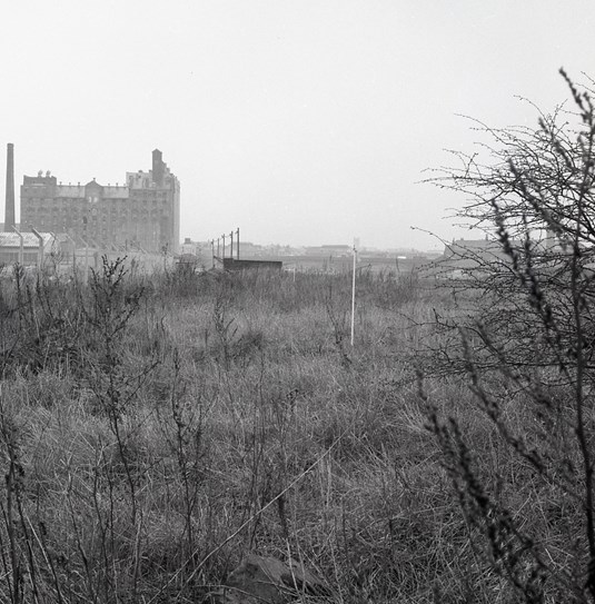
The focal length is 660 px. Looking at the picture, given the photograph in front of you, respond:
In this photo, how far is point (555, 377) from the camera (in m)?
4.60

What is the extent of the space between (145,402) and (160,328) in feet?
6.59

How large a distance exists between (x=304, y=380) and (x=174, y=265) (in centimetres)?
1231

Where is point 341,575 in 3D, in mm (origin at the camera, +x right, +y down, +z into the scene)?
(157, 971, 2387)

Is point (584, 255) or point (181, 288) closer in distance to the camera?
point (584, 255)

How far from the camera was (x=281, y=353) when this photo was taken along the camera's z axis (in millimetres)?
6750

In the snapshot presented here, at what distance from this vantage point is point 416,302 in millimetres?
12671

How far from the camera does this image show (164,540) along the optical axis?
8.46 feet

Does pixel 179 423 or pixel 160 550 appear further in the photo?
pixel 160 550

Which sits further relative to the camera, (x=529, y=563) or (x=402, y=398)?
(x=402, y=398)

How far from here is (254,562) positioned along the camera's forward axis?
228 centimetres

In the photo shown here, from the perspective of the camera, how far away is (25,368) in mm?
5767

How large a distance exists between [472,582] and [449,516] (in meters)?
0.60

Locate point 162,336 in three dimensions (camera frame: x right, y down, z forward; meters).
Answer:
(-1.30, 0.33, 6.38)

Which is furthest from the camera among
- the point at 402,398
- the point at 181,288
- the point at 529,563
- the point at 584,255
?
the point at 181,288

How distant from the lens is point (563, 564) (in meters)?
2.47

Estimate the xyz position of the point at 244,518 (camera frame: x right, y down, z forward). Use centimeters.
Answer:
(-21, 83, 257)

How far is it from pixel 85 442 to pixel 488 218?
2.60 metres

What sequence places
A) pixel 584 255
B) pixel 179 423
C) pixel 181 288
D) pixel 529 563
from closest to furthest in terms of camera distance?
pixel 179 423 < pixel 529 563 < pixel 584 255 < pixel 181 288

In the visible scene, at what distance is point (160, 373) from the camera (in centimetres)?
563

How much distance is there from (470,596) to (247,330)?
6415 millimetres

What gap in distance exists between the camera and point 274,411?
4.00 m

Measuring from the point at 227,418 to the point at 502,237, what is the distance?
3180 millimetres
